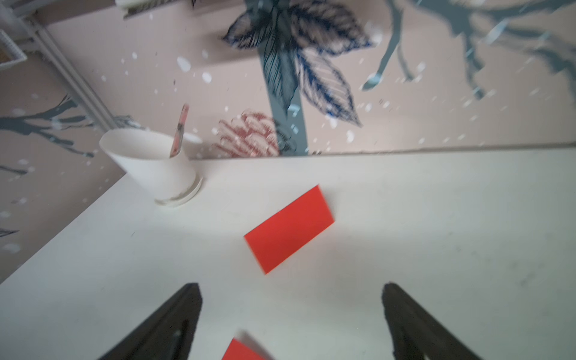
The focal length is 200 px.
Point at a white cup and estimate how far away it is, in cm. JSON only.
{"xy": [156, 168], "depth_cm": 41.6}
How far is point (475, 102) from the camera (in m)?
0.436
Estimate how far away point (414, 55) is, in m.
0.414
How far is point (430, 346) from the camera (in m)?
0.067
